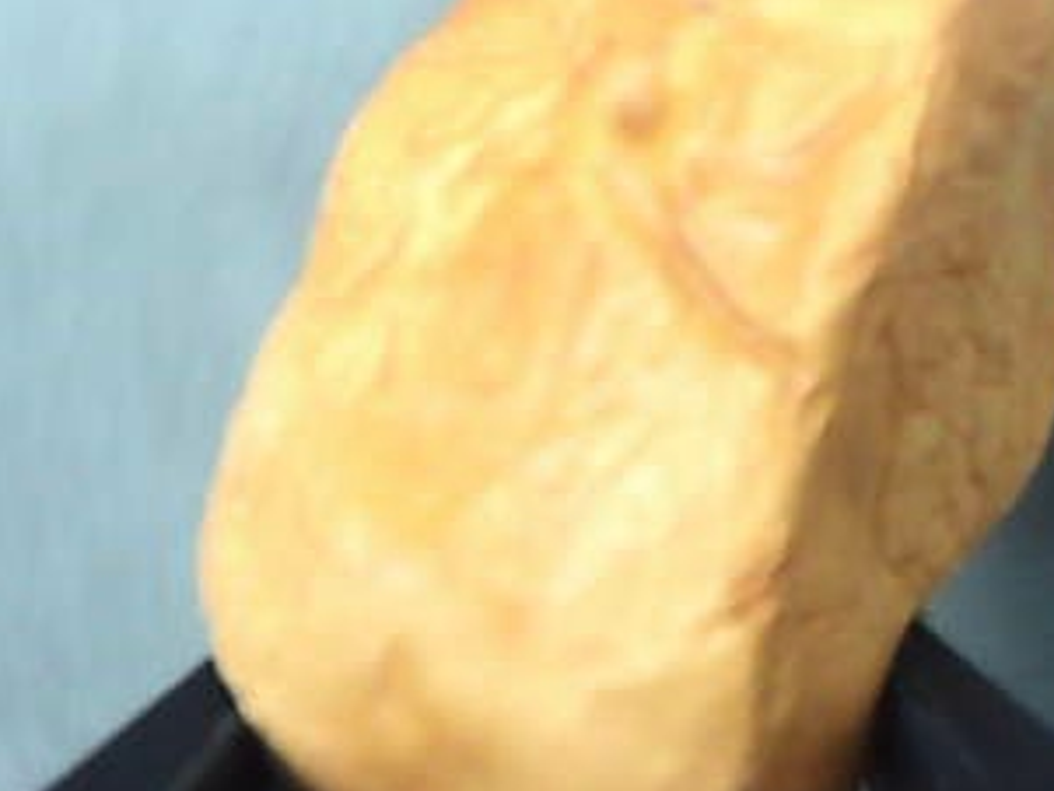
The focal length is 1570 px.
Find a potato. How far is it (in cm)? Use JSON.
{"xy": [660, 369], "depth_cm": 8.6}
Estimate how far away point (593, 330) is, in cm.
8.8
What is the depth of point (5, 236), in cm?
23.8
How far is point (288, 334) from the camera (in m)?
0.103
